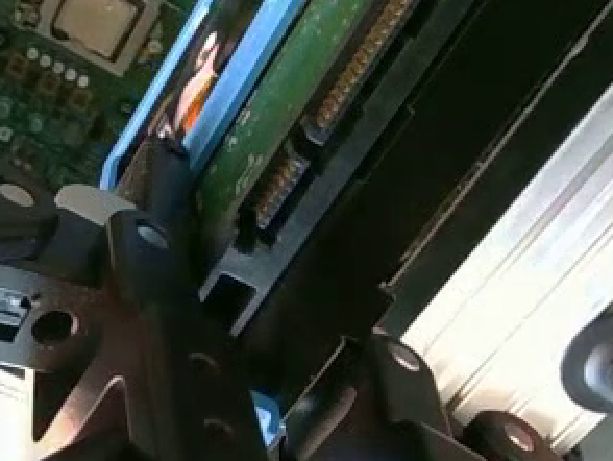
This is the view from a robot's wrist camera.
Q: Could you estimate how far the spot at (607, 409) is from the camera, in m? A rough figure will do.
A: Depth: 0.59m.
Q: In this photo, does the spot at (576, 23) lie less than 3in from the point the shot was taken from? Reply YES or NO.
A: NO.
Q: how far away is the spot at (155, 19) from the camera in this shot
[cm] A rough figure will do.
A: The spot at (155, 19) sits about 42cm away.
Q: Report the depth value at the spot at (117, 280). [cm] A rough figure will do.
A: About 10cm.
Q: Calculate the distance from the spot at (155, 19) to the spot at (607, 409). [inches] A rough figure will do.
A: Just about 16in.
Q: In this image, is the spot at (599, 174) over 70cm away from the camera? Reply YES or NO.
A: NO.
